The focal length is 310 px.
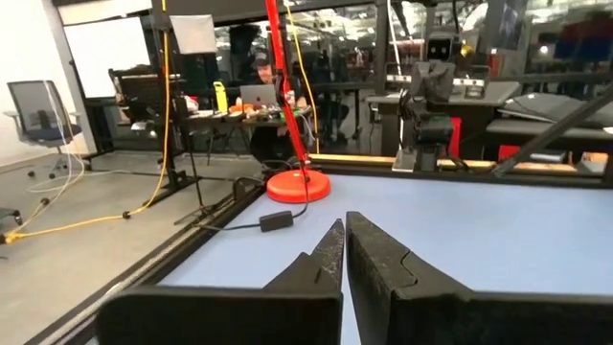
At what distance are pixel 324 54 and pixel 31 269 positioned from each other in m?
3.648

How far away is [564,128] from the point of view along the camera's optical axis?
2.117ft

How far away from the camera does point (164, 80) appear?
7.779 ft

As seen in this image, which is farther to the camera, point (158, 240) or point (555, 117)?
point (158, 240)

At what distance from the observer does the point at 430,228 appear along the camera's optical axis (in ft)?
1.712

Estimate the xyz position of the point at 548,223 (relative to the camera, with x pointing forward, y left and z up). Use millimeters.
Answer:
(507, -395, -80)

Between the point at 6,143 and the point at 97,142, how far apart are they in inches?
41.38

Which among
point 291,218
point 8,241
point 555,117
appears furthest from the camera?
point 8,241

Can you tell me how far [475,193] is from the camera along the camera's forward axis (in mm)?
644

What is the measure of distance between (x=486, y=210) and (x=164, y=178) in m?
3.692

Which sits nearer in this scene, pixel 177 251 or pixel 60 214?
pixel 177 251

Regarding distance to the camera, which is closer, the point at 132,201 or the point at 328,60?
the point at 132,201

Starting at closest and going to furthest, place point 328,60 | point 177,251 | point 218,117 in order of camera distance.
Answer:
point 177,251, point 218,117, point 328,60

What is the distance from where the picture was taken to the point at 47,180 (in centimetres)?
414.7

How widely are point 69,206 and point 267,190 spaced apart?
11.752 feet

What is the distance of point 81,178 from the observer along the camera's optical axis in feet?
13.788

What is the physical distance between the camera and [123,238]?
2.590m

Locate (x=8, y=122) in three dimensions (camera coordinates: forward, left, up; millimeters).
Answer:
(4285, 4199, 744)

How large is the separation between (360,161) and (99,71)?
5.090 m

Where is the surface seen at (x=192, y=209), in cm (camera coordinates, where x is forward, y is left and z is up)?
(301.6, 114.2, -32.9)

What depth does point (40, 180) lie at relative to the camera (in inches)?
163.87

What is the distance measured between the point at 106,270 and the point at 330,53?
11.062ft

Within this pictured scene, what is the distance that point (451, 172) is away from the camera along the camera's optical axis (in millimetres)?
734
